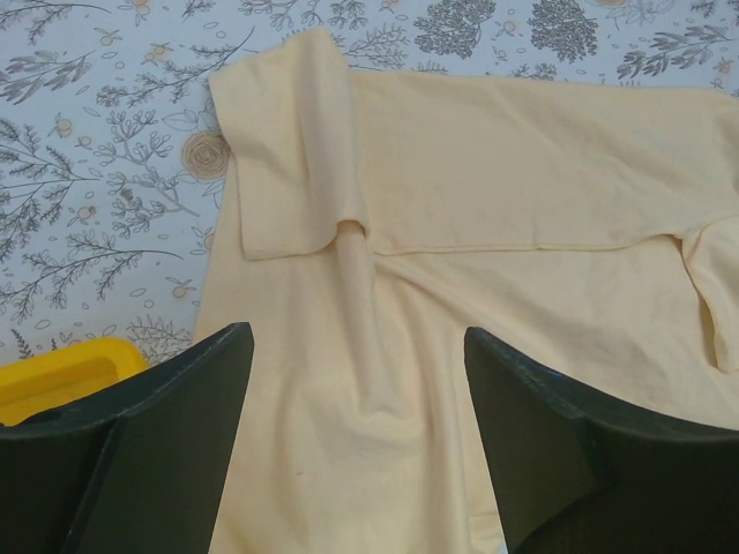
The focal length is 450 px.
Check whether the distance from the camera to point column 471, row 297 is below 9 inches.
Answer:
Nope.
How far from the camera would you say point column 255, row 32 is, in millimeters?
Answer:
349 millimeters or so.
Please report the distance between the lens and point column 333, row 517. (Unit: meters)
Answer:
Maybe 0.30 meters.
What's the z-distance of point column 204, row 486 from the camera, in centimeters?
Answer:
Approximately 11 centimeters.
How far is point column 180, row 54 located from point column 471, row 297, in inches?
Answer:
11 inches
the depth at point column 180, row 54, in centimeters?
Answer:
The camera is 34 centimeters from point column 180, row 54.
